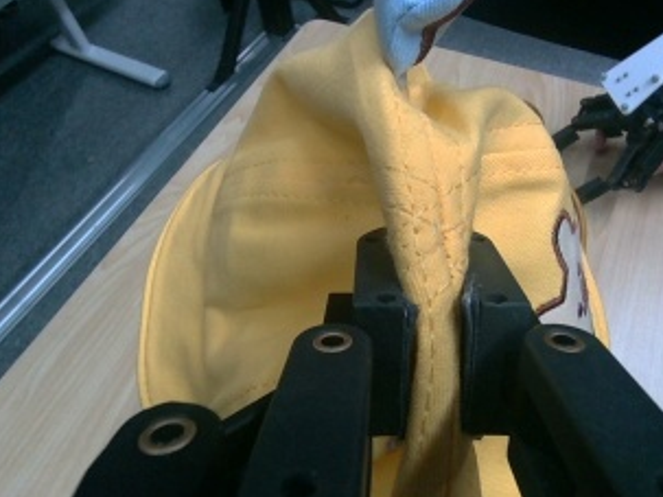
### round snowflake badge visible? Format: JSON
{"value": false}

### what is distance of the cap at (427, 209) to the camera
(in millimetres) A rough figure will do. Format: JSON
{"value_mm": 90}

